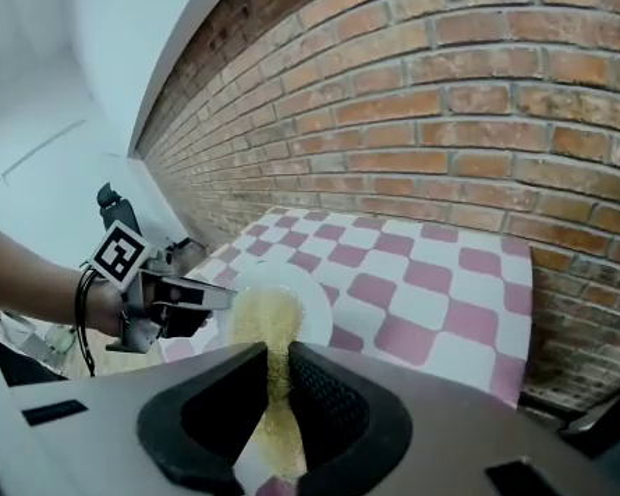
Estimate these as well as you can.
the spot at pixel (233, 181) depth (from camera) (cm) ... 92.9
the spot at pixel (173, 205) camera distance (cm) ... 219.2
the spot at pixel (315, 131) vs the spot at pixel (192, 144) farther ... spot at pixel (192, 144)
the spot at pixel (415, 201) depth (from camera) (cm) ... 47.0
